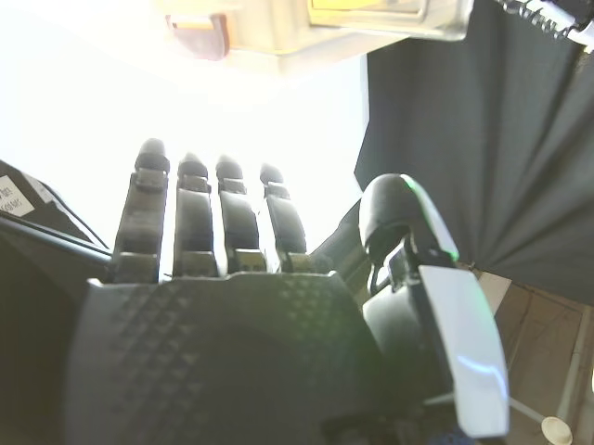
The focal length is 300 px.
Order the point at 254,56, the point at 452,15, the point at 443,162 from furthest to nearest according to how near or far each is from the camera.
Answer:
the point at 443,162 > the point at 254,56 > the point at 452,15

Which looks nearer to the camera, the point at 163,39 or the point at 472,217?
the point at 163,39

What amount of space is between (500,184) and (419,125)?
0.918ft

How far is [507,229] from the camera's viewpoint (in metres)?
0.87

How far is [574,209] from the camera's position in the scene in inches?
28.86

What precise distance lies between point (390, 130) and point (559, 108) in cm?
39.4

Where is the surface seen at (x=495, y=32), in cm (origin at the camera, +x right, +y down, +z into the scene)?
(43.0, -45.2, 61.2)

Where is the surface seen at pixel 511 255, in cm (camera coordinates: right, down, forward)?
(67.5, 5.2, 91.2)

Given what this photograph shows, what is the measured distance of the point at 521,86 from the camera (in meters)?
0.65

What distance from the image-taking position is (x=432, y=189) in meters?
0.92

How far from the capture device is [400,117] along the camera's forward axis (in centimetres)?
81.9

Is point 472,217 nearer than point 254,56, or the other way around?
point 254,56

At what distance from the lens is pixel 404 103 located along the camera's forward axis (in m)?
0.79

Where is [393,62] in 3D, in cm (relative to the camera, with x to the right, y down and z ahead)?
(24.3, -45.0, 73.6)

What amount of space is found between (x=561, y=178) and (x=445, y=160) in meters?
0.28

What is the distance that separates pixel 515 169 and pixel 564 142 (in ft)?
0.39

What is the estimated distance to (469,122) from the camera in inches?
29.38

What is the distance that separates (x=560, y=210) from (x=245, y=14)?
0.94 m

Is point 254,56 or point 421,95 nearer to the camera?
point 254,56

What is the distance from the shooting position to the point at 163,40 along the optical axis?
22.0 cm

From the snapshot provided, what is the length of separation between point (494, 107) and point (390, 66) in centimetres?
27.6

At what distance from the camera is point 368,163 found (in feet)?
3.14

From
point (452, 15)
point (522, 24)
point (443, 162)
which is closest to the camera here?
point (452, 15)
